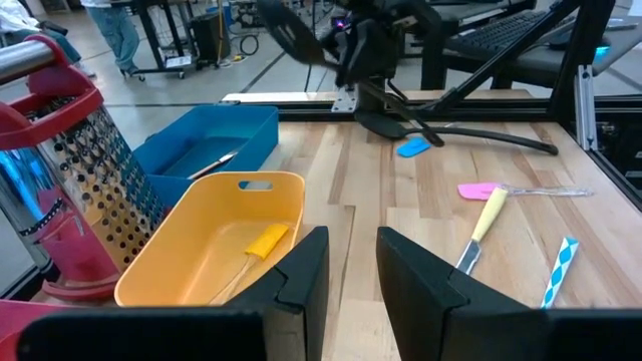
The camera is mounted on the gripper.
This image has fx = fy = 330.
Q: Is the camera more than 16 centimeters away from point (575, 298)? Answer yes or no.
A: yes
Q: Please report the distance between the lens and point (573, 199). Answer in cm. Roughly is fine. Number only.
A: 44
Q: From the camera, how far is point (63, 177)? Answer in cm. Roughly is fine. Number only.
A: 29
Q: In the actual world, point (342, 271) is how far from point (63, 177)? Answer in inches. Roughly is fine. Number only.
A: 11
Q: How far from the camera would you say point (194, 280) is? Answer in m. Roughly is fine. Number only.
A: 0.38
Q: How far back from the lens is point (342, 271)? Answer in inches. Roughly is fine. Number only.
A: 15
